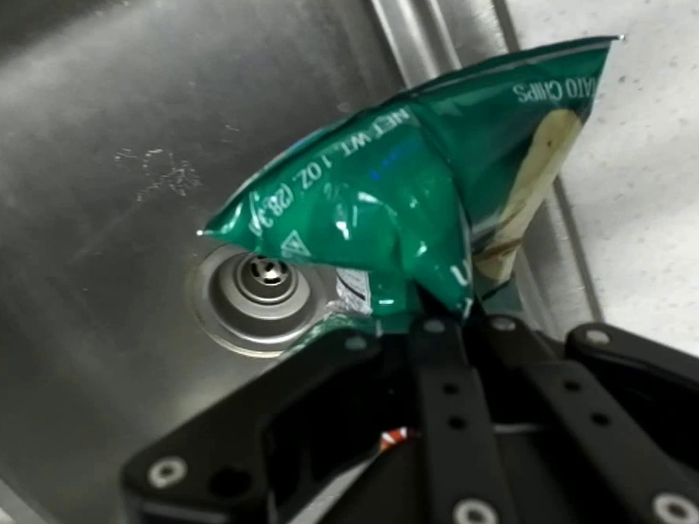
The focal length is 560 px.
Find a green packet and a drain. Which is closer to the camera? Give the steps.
Green packet: pixel (399, 198), depth ≈ 12.7 cm
Drain: pixel (258, 295), depth ≈ 50.4 cm
Depths: 12.7 < 50.4
Closer to the camera: green packet
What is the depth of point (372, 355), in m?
0.115
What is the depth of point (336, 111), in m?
0.390
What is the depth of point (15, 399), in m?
0.432
